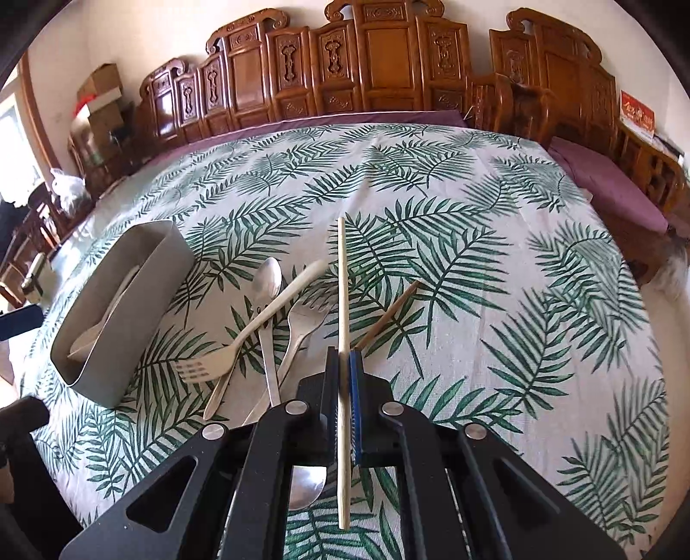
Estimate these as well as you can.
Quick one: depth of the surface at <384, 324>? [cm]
18.8
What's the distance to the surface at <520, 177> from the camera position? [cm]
30.5
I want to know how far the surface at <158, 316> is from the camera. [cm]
22.0
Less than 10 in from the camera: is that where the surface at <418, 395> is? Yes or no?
Yes
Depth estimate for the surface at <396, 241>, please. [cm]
24.1
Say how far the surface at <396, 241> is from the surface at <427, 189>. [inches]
4.3
